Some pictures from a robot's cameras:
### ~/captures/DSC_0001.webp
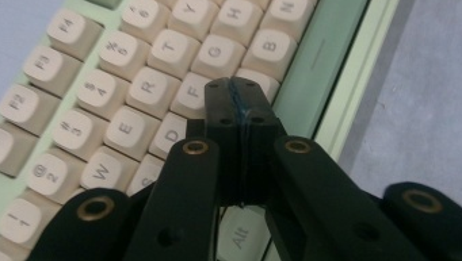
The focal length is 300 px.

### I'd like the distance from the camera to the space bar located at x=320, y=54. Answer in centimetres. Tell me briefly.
The space bar located at x=320, y=54 sits about 11.1 cm away.

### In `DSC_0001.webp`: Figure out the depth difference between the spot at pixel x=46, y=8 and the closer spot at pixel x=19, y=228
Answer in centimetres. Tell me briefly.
Just about 7.2 cm.

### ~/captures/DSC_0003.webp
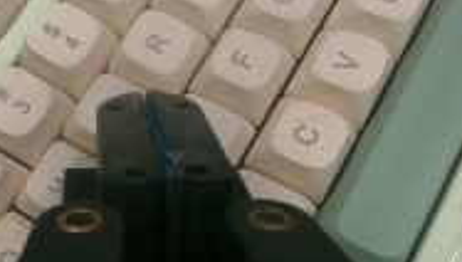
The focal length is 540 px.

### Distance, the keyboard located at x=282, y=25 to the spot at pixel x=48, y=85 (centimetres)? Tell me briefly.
Looks like 5.3 cm.

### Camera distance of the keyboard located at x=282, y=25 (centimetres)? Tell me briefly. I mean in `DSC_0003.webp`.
The depth is 12.3 cm.

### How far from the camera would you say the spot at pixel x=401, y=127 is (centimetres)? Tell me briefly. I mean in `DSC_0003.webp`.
It's 11.6 cm away.

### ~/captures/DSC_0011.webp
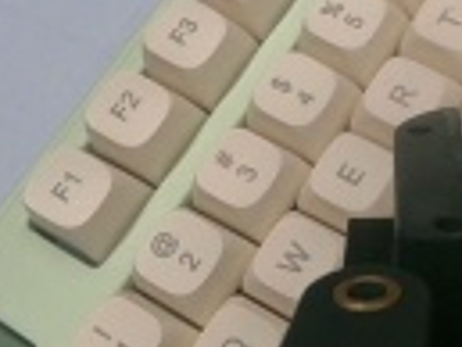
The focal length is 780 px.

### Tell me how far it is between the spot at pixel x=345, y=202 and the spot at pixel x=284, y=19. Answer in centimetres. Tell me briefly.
Close to 4.7 cm.

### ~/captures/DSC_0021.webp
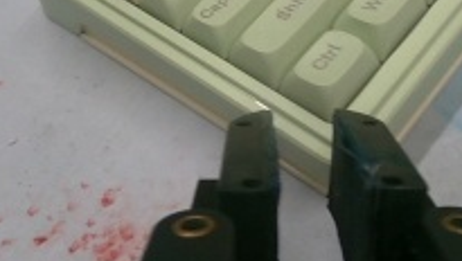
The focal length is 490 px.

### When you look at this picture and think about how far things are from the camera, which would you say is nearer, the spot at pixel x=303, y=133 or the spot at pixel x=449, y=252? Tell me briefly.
The nearer one is the spot at pixel x=449, y=252.

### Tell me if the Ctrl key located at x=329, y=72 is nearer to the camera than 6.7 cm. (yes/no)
no

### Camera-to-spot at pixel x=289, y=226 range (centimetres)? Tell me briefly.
Approximately 13.7 cm.

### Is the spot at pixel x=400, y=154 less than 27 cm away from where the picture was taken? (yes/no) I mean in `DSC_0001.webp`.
yes

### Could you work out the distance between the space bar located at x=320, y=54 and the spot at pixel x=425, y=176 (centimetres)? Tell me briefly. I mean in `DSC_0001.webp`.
Somewhere around 6.6 cm.

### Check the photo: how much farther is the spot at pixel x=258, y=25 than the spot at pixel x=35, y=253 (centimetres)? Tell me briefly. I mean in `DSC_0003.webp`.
I'd say 5.9 cm.

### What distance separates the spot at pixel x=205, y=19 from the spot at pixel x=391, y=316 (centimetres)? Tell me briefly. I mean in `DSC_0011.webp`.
10.5 cm

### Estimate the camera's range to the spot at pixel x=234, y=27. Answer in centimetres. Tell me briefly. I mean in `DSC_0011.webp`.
Estimated at 16.5 cm.

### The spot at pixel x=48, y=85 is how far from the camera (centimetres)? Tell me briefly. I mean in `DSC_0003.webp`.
Its depth is about 11.2 cm.

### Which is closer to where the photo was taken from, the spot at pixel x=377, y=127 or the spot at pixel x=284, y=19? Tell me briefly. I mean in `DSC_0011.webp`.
That would be the spot at pixel x=377, y=127.

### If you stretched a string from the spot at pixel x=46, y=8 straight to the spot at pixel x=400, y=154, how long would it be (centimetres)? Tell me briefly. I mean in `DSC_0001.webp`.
The distance is about 21.1 cm.

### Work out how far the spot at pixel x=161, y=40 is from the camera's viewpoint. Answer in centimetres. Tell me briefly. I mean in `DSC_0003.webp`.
I'd estimate 12.0 cm.

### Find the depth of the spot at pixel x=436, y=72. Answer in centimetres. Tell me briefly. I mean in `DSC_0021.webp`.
About 13.6 cm from the camera.

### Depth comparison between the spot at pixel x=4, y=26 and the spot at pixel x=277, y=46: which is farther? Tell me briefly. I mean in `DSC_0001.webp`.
Farther: the spot at pixel x=4, y=26

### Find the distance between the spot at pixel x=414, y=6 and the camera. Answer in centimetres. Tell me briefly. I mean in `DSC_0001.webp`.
Around 14.2 cm.

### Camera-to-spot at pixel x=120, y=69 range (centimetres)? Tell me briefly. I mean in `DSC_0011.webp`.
The camera is 16.5 cm from the spot at pixel x=120, y=69.

